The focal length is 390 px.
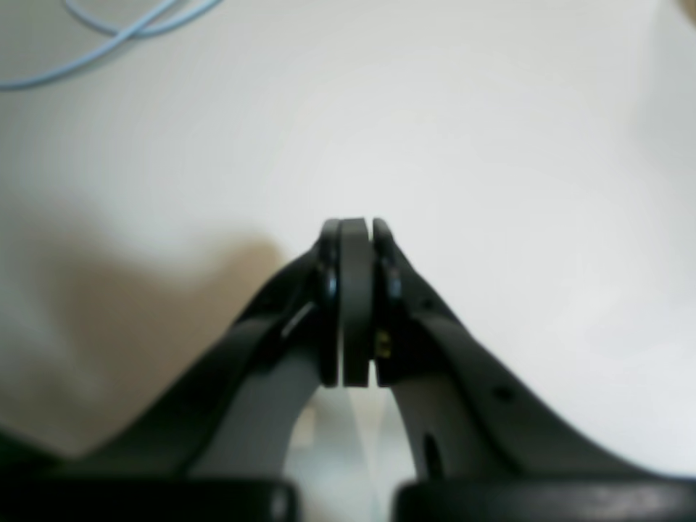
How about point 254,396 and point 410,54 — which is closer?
point 254,396

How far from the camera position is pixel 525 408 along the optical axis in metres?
0.056

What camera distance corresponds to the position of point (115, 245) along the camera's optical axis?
214mm

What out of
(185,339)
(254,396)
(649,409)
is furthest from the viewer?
(185,339)

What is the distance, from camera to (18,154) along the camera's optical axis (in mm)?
243

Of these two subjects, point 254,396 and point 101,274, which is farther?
point 101,274

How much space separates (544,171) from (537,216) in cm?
2.0

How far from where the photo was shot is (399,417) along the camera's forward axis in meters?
0.158

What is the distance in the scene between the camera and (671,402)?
0.136 m

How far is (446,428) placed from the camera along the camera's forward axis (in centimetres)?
6.5

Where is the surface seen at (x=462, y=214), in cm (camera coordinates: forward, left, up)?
(17.1, -5.0, 2.0)

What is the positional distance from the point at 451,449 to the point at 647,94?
0.579 ft

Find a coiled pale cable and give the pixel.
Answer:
(73, 68)

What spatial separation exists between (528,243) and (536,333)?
0.119 feet

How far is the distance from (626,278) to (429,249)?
75 millimetres

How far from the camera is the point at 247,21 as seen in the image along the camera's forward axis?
9.00 inches

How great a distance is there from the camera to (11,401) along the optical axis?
0.664ft

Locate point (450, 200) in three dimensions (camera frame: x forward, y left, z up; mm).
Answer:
(174, -45, 27)
